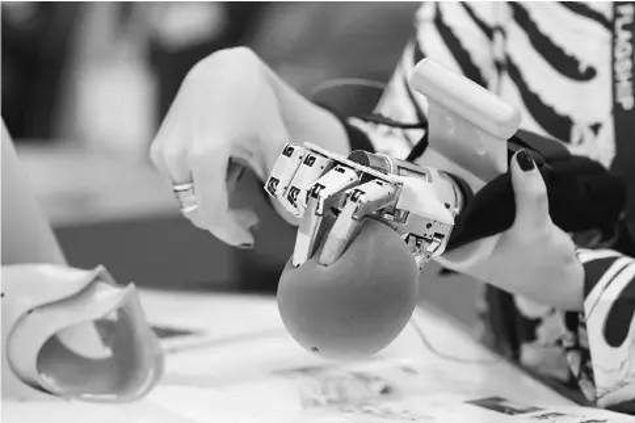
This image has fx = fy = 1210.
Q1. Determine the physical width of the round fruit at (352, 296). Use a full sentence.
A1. The breadth of the round fruit at (352, 296) is about 80 millimeters.

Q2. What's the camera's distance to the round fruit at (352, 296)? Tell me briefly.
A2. The depth at the round fruit at (352, 296) is 668 millimeters.

